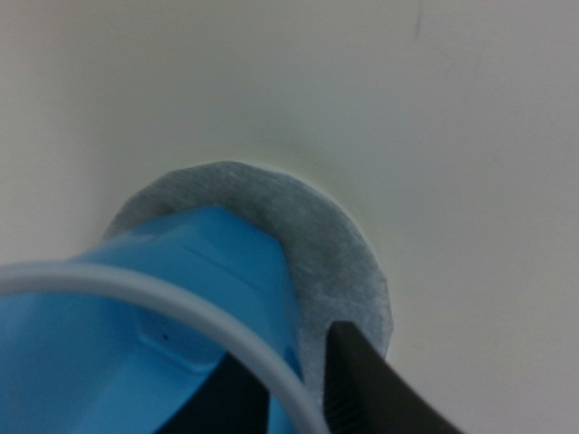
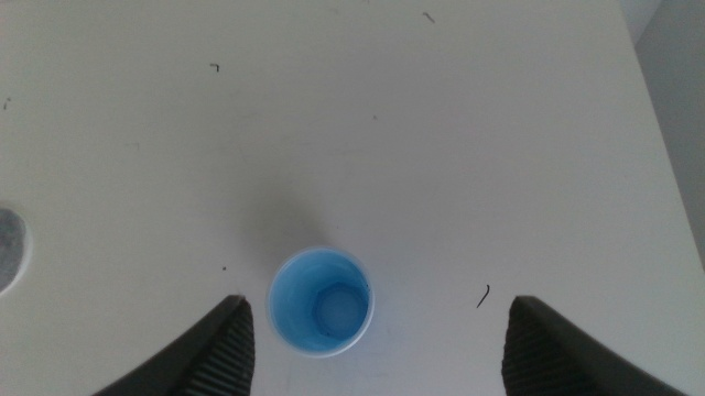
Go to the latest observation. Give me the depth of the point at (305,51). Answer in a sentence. In camera coordinates, the point at (305,51) has a depth of 48.3 cm.
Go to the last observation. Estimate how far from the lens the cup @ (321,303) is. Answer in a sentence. The depth of the cup @ (321,303) is 39.1 cm.
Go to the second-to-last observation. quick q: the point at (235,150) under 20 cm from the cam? yep
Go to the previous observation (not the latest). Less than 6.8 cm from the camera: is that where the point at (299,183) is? nope
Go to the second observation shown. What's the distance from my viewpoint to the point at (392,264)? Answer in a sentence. The point at (392,264) sits 40.3 cm from the camera.
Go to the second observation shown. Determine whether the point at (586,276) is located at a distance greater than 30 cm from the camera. yep
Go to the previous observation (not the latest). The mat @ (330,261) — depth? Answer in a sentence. Along the camera's viewing axis, the mat @ (330,261) is 14.9 cm out.
